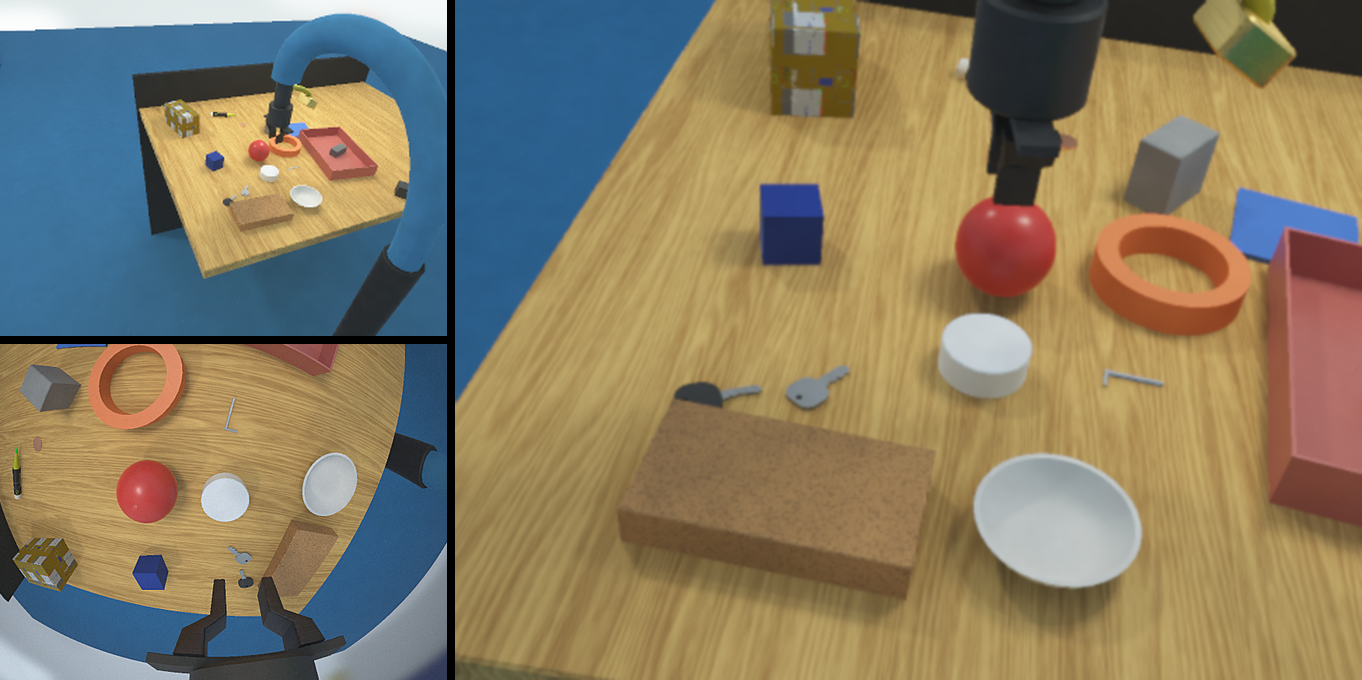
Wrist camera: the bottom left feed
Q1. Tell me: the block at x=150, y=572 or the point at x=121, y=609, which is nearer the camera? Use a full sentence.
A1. Looking at the block at x=150, y=572 and the point at x=121, y=609, the camera sits closer to the block at x=150, y=572.

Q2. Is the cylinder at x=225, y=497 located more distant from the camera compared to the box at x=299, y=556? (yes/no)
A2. No.

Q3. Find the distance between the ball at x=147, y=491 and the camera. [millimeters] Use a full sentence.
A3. The ball at x=147, y=491 sits 152 millimeters from the camera.

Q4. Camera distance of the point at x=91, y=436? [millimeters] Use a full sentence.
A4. In this image, the depth of the point at x=91, y=436 is roughly 176 millimeters.

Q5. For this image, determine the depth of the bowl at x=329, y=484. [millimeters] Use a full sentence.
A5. The bowl at x=329, y=484 has a depth from the camera of 218 millimeters.

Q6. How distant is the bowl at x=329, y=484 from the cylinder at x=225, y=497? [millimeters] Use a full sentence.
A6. The direct distance between the cylinder at x=225, y=497 and the bowl at x=329, y=484 works out to 142 millimeters.

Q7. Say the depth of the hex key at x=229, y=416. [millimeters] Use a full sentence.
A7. The hex key at x=229, y=416 appears at a camera distance of 177 millimeters.

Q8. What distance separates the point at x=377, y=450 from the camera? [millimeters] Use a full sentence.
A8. Seen from the camera, the point at x=377, y=450 lies at a depth of 196 millimeters.

